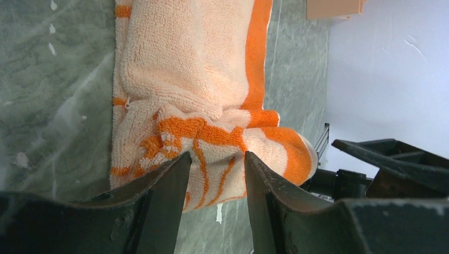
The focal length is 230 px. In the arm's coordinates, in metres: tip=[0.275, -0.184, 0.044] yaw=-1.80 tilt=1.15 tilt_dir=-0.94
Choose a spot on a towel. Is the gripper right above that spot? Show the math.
Towel: at (189, 79)
Spot straight below the gripper: (214, 155)
Offset right in the image ≈ -0.005 m
Offset up in the image ≈ 0.049 m
Image right, in the arm's axes = (cos(yaw), sin(yaw)) = (cos(-1.80), sin(-1.80)) = (-0.227, -0.974)
Image up, in the arm's axes = (-sin(yaw), cos(yaw)) = (0.974, -0.227)
Move = offset right × image right + offset up × image up = -0.005 × (-0.227, -0.974) + 0.049 × (0.974, -0.227) = (0.049, -0.006) m
New position = tip + move = (0.275, -0.184) + (0.049, -0.006) = (0.324, -0.190) m
Length of the move = √(0.049² + (-0.006)²) = 0.049 m
Lined up (within 0.02 m)? 0.049 ≥ 0.02, so no
